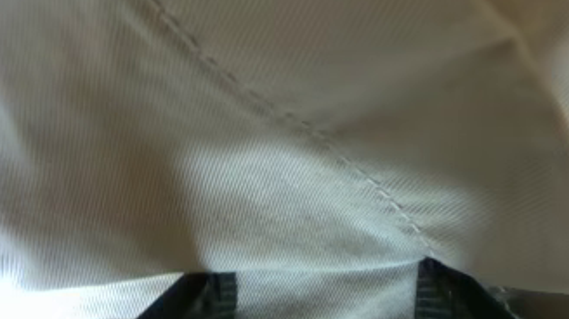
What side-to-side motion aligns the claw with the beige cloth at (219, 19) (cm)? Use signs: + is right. -1
